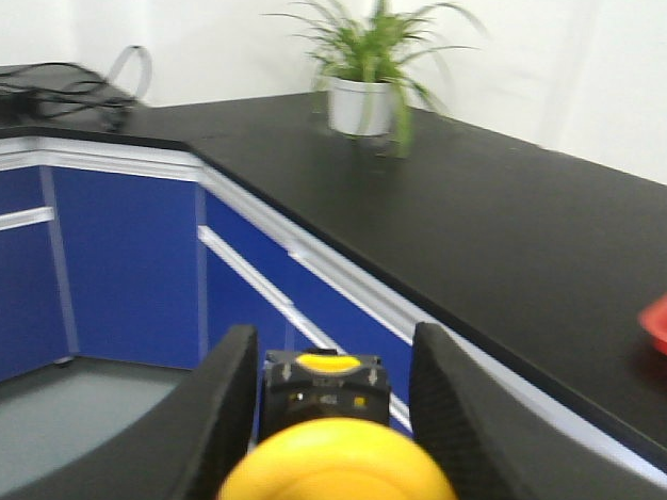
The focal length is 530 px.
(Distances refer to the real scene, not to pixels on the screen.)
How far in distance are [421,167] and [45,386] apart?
52.04 inches

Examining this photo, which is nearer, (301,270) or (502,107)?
(301,270)

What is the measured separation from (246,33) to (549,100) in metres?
0.784

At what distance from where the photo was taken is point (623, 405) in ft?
1.717

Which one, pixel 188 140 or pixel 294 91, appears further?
pixel 294 91

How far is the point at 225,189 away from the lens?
1.083 m

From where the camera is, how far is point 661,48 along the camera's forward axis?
99.7 centimetres

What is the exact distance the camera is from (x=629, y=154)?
1098mm

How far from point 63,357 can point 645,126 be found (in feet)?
5.100

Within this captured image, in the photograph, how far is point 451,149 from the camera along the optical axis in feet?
3.832

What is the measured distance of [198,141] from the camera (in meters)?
1.153

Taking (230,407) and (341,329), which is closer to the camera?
(230,407)

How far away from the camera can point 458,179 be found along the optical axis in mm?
1015

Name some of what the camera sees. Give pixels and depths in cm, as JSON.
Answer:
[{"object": "potted plant", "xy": [361, 90], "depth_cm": 115.9}, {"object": "yellow-capped switch", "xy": [335, 467], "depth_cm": 8.3}]

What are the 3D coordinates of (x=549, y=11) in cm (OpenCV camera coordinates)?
(46.7, -51.8, 113.7)

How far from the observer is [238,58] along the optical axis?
1414 millimetres

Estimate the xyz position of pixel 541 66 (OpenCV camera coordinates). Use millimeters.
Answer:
(470, -415, 1187)

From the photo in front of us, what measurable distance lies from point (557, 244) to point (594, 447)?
0.351m
